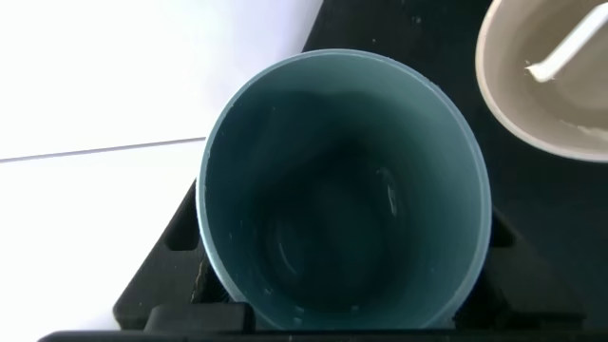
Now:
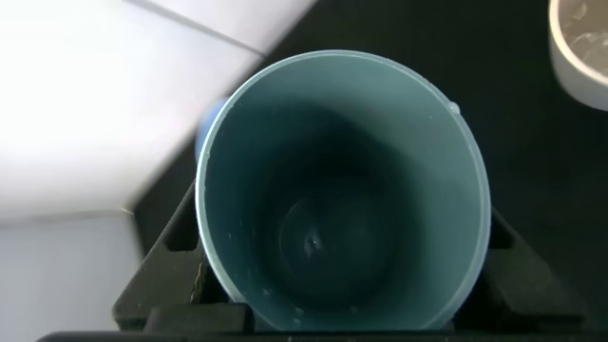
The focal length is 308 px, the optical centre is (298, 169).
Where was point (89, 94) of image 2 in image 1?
[133, 225]
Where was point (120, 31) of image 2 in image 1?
[139, 170]
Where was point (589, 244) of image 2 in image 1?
out of view
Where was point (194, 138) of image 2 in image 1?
hidden
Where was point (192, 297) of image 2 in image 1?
on the gripper
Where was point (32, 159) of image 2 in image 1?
[108, 288]
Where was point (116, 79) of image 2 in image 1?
[150, 205]
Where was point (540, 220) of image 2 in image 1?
[588, 253]
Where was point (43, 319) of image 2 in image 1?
out of view
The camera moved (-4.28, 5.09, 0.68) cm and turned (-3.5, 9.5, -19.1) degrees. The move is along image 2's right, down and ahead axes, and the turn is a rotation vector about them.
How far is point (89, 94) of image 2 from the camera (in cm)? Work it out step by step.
In image 1: (133, 225)
Lens distortion: small
Without the rotation = (133, 225) rotated by (3.5, -9.5, 19.1) degrees = (54, 139)
Shift in y = 139 - 94 = 45 px
Pixels from centre = 139 - 169 = -30 px
Depth = (focal length * move down - pixels from centre * move ahead) / shift = (308 * 5.09 - (-30) * 0.68) / 45 = (1567.72 - (-20.4)) / 45 = 1588.12 / 45 = 35.3 cm
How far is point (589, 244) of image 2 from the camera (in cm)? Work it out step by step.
In image 1: out of view, so can't triangulate
Depth by eye ≈ 18.1 cm
